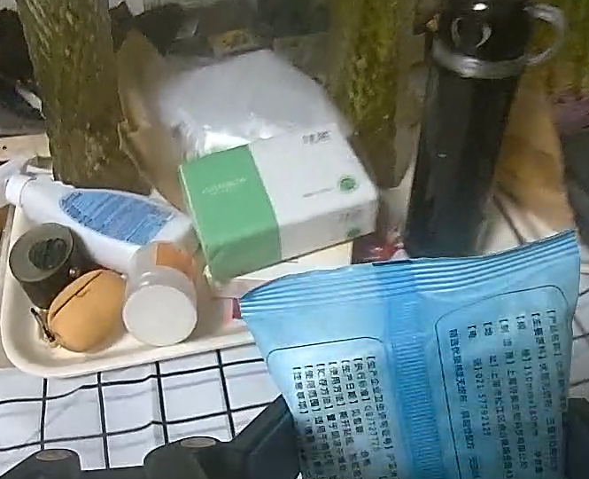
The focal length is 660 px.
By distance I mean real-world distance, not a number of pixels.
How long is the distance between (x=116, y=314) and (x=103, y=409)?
0.229 feet

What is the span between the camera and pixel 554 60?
60.9cm

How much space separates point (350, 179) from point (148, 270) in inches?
6.38

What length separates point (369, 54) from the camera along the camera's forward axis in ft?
1.78

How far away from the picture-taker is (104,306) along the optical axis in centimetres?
47.3

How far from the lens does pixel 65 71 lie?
0.52 meters

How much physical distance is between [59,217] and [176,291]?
0.16 metres

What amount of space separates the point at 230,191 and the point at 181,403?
0.16 m

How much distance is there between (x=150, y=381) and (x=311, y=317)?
353 mm

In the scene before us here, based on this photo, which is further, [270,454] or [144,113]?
[144,113]

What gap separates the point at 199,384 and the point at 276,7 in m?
0.58

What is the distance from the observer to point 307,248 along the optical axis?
50.0cm

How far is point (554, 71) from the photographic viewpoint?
0.61 m

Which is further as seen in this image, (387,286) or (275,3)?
(275,3)

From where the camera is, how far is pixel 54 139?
22.09 inches

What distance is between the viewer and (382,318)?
0.457 ft

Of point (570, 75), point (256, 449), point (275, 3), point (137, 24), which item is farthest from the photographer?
point (275, 3)

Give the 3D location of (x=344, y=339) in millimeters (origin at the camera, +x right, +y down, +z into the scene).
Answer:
(11, 22, 142)

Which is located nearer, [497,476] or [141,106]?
[497,476]

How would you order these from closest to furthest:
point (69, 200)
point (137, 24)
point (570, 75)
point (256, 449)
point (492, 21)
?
point (256, 449) → point (492, 21) → point (69, 200) → point (570, 75) → point (137, 24)

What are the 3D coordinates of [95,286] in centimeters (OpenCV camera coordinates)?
(-15.2, 3.3, 48.1)

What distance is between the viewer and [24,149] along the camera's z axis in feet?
2.14

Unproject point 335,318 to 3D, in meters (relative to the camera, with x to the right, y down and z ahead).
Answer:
(0.009, 0.017, 0.144)
